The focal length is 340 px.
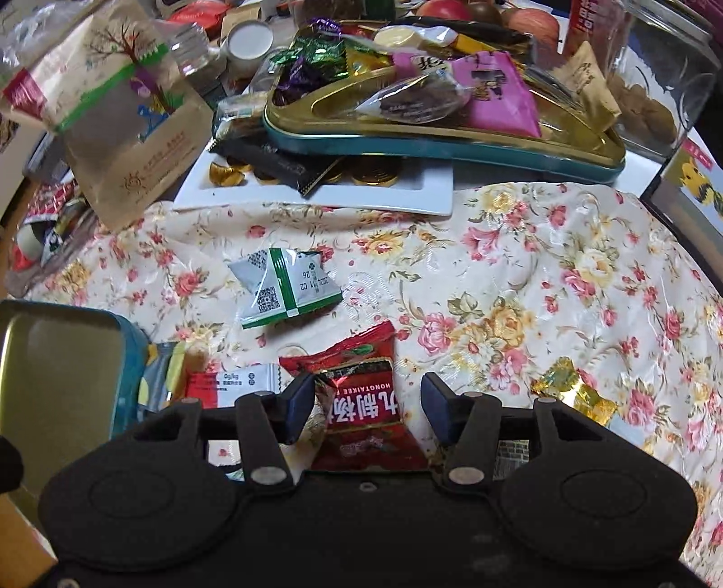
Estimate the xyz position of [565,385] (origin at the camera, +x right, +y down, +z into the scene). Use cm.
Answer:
(10.9, 4.9, 16.1)

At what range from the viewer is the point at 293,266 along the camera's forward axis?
0.615 ft

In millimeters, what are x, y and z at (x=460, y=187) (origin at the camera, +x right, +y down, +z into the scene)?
(64, -78, 224)

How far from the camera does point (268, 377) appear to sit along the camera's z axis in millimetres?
187

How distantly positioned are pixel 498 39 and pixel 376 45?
0.426 ft

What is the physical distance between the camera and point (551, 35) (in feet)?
0.881

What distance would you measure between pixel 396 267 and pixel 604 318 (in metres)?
0.142

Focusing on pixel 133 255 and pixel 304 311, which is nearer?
pixel 304 311

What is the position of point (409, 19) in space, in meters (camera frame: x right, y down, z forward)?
(0.035, -0.249, 0.226)

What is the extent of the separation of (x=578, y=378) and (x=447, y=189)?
147 millimetres

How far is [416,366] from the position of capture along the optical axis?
18.6 centimetres

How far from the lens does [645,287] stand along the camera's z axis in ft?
0.595

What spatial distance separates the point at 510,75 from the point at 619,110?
0.105 m

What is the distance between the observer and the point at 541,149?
0.201 meters

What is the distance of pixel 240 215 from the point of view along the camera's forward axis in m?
0.217

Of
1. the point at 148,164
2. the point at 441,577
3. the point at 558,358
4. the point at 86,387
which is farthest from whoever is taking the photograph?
the point at 148,164

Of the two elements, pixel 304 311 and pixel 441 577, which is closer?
pixel 441 577

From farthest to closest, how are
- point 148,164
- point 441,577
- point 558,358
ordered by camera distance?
point 148,164, point 558,358, point 441,577

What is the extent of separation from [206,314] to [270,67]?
0.249 m

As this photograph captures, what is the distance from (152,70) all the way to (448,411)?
0.359m

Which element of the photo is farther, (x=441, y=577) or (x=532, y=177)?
(x=532, y=177)

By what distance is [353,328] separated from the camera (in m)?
0.201

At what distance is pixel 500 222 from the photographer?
0.207m
